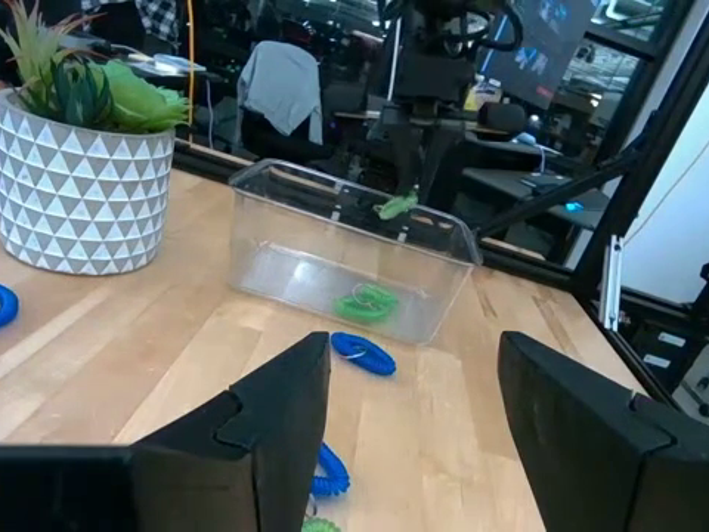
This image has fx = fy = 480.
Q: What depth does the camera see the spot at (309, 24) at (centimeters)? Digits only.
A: 323.0
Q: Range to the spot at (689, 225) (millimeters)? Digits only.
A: 2672
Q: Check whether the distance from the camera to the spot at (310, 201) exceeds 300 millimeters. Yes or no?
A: yes
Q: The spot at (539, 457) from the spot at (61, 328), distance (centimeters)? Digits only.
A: 35.7
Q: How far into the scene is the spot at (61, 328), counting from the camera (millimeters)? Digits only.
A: 346
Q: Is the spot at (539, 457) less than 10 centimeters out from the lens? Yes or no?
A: yes
